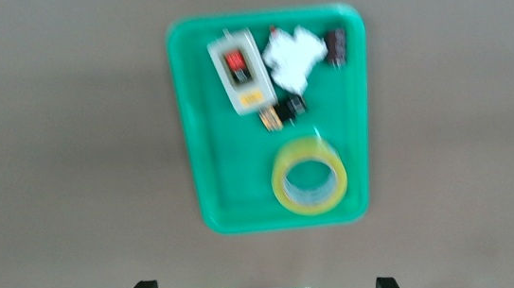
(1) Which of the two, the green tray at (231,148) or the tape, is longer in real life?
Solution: The green tray
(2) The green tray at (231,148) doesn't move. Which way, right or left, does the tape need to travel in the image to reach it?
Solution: Left
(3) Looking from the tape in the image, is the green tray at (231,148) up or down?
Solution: Up
